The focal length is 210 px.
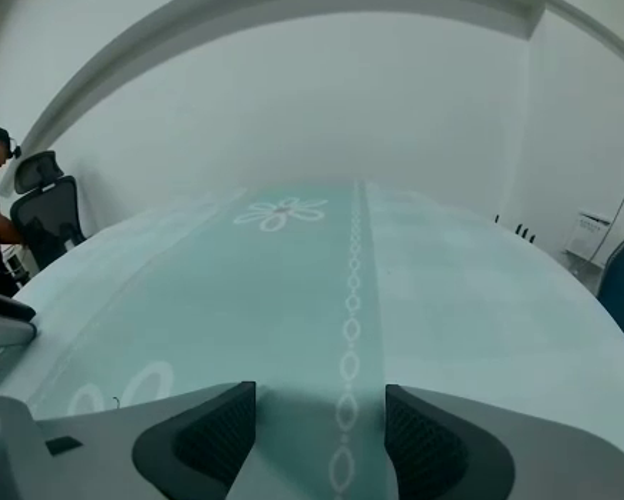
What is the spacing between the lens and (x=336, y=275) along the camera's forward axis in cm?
19.0

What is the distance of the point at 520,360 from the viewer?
0.091 metres

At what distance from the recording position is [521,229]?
0.594m

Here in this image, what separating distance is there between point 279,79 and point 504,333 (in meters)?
0.912

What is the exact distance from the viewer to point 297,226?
29.6cm

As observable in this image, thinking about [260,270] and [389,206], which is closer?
[260,270]

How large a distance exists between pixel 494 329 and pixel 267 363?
159mm

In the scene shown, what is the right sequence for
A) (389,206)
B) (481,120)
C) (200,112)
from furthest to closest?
1. (200,112)
2. (481,120)
3. (389,206)

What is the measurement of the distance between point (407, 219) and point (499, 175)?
2.447 feet

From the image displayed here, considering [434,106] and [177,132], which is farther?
[177,132]

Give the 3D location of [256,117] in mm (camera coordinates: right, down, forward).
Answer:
(-213, -503, 758)

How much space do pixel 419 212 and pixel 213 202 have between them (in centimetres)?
43.1

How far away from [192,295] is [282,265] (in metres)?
0.091

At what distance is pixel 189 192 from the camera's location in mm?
966

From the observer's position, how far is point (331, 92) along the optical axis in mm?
673

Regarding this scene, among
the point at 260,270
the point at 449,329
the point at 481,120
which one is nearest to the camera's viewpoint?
the point at 449,329

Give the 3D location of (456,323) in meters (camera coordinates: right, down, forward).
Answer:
(0.101, 0.050, 0.126)

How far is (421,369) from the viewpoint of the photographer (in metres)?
0.103

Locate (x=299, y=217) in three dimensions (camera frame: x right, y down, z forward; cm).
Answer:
(-1.9, -4.8, 32.4)

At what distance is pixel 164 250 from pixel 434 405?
0.343m

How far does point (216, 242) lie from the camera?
11.11 inches

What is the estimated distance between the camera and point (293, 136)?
773 millimetres
